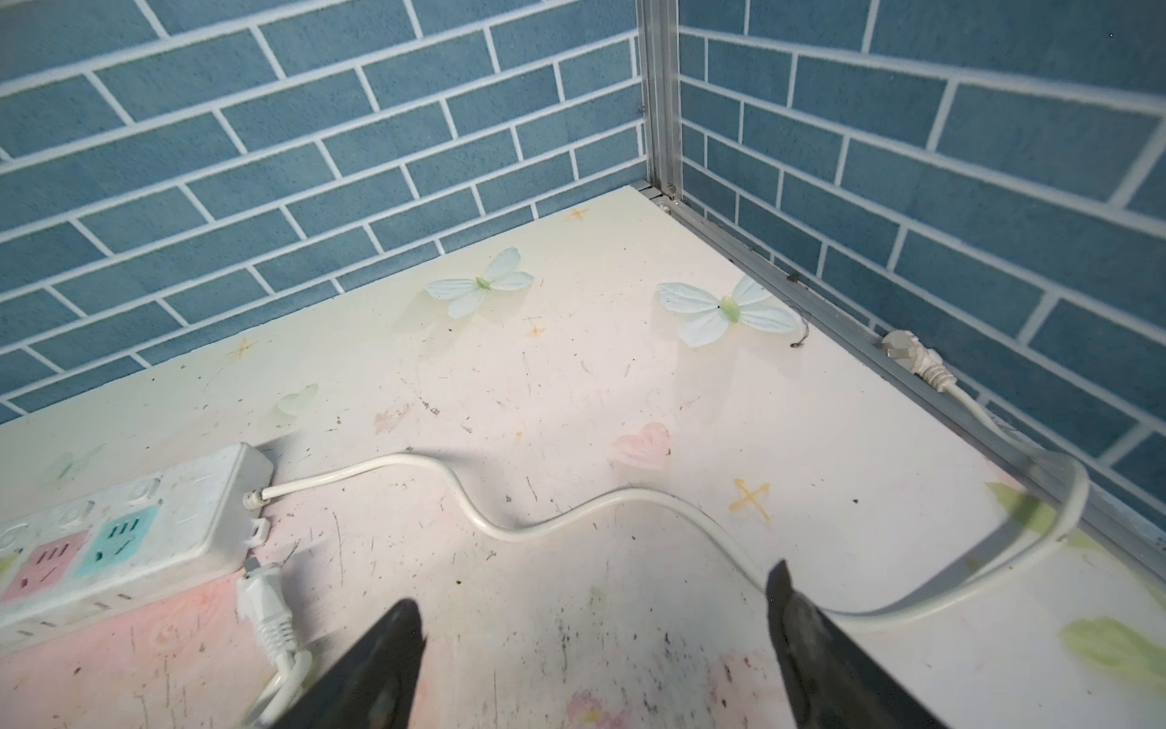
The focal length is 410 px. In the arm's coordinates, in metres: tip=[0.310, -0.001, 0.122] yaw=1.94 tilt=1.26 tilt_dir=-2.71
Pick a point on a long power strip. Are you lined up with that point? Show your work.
Long power strip: pixel (135, 542)
Going straight down, the gripper lands at: (646, 707)
Offset right in the picture: about -0.289 m
Offset up in the picture: about 0.073 m
Picture right, in the arm's axes = (cos(yaw), sin(yaw)) = (cos(1.94), sin(1.94)) = (-0.361, 0.933)
Picture up, in the arm's axes = (-sin(yaw), cos(yaw)) = (-0.933, -0.361)
Move = offset right * picture right + offset up * picture up = -0.289 * (-0.361, 0.933) + 0.073 * (-0.933, -0.361) = (0.036, -0.296) m
New position = tip + move = (0.310, -0.001) + (0.036, -0.296) = (0.346, -0.297) m
Distance to move = sqrt(0.036^2 + (-0.296)^2) = 0.298 m
Lined up (within 0.02 m)? 0.298 >= 0.02, so no
